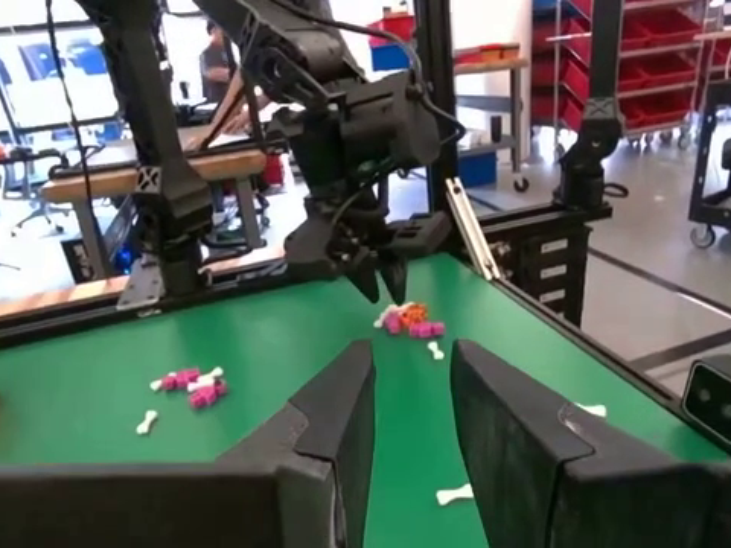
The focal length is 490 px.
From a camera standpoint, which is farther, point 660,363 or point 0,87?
point 0,87

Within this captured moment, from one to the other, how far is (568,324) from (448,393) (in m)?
0.160

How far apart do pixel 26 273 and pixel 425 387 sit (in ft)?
9.129

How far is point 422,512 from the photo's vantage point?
309 millimetres

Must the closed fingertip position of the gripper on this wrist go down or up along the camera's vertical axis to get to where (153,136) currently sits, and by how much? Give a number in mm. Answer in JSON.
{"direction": "up", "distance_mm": 175}

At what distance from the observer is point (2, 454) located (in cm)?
40.1

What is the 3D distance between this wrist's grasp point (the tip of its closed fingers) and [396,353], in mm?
383

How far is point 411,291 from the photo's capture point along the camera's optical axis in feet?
2.017

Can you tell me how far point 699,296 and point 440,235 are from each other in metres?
2.232

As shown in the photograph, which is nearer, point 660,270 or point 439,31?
point 439,31

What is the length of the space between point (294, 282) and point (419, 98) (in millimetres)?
342

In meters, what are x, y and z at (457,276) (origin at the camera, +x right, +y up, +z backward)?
(0.120, -0.003, -0.645)

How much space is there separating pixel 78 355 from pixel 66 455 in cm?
18.8

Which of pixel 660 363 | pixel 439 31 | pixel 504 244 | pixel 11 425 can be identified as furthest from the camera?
pixel 660 363

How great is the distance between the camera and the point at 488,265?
0.624 metres

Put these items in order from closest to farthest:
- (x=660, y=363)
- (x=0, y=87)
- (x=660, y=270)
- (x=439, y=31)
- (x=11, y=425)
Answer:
(x=11, y=425) < (x=439, y=31) < (x=660, y=363) < (x=660, y=270) < (x=0, y=87)

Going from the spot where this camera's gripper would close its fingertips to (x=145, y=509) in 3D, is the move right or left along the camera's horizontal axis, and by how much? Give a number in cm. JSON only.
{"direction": "left", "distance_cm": 2.7}

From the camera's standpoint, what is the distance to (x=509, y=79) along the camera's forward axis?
335.3 cm

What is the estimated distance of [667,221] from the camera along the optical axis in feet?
10.156

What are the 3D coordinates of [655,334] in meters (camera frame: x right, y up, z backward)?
(1.153, -0.239, -1.947)

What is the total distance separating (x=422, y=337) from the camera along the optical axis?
509mm

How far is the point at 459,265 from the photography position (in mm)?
678

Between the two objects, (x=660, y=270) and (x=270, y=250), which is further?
(x=660, y=270)

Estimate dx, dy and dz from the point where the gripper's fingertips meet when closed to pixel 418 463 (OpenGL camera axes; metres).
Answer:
(0.027, -0.115, -0.239)

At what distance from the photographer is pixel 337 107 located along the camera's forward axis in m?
0.421

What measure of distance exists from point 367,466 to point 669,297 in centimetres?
252.1

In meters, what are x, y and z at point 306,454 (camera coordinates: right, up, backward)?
(-0.007, -0.022, -0.060)
